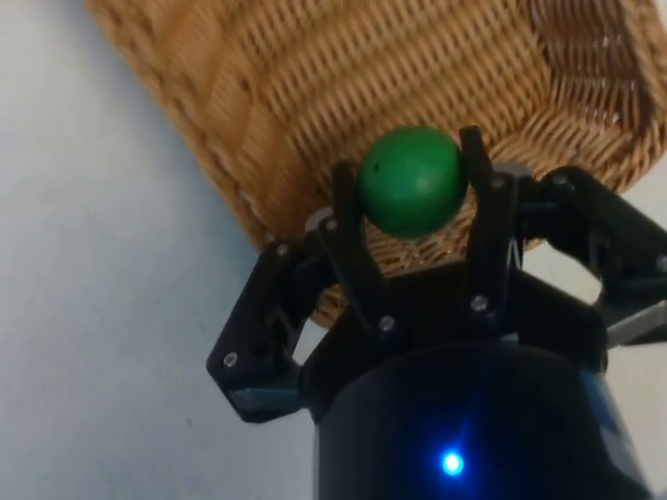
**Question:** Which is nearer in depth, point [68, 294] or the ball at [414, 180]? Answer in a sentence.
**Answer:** It's the ball at [414, 180].

